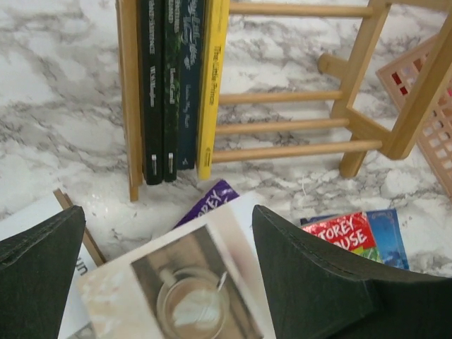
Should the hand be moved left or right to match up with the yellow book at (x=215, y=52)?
right
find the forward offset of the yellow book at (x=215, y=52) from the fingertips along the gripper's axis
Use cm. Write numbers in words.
fifteen centimetres
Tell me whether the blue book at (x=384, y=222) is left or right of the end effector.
right
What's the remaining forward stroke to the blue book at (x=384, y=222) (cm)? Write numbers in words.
sixteen centimetres
